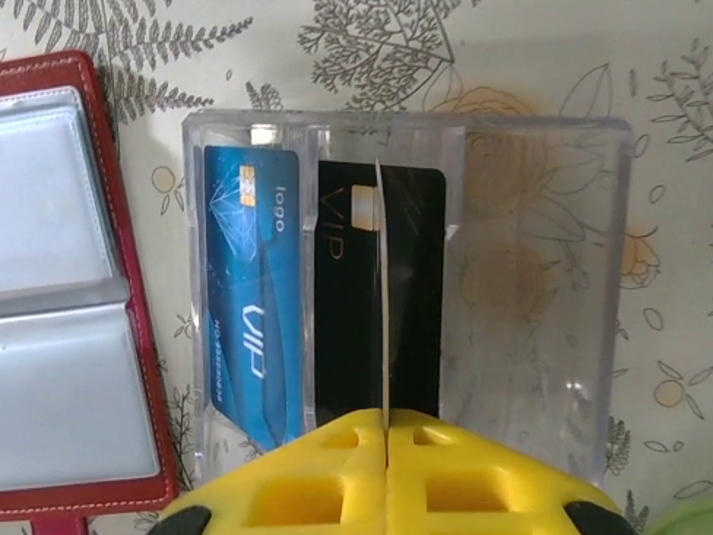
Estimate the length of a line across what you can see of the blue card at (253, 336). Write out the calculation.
Real size ≈ 8.5 cm
Edge pixels: (250, 147), (255, 442)
Apparent size = √((255 - 250)² + (442 - 147)²) = 295 px
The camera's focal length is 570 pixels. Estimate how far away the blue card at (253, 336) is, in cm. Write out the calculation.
Distance = focal length × real size / apparent size = 570 × 8.5 / 295 = 16.4 cm
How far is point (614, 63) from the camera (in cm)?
16.9
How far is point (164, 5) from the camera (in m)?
0.18
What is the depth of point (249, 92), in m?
0.18
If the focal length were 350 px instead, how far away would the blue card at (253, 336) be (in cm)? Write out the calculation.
Distance = focal length × real size / apparent size = 350 × 8.5 / 295 = 10.1 cm
